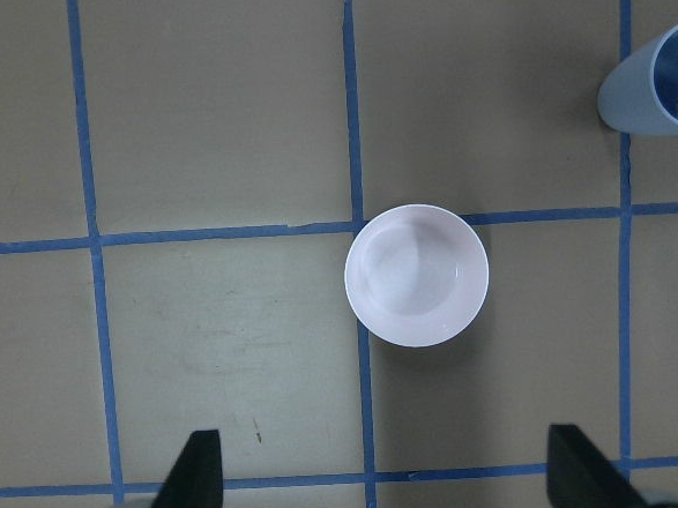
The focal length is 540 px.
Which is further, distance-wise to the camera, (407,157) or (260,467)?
(260,467)

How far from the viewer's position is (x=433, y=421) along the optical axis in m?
0.500

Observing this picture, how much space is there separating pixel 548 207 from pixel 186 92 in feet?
1.104

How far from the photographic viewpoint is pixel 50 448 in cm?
50.8

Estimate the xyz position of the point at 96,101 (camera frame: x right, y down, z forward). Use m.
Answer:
(-0.215, -0.136, 0.473)

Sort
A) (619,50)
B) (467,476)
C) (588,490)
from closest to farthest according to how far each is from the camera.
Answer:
(588,490)
(619,50)
(467,476)

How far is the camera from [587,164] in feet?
1.553

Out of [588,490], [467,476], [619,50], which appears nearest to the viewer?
[588,490]

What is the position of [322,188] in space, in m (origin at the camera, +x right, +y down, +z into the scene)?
(-0.014, -0.058, 0.479)

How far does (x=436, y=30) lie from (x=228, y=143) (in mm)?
207

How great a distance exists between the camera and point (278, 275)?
0.488 m

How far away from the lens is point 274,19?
463 millimetres

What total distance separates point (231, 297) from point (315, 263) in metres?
0.083

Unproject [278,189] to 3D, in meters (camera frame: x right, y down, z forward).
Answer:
(-0.054, -0.057, 0.479)

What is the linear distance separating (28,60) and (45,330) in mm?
244

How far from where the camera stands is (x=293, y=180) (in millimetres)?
478

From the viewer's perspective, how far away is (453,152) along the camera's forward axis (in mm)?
474

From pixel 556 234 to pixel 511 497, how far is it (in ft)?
0.820

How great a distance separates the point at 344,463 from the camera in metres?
0.506

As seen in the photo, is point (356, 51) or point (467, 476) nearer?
point (356, 51)

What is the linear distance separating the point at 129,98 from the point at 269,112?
0.124 metres

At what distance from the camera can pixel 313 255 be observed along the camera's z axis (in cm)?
48.5

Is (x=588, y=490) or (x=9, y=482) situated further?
(x=9, y=482)
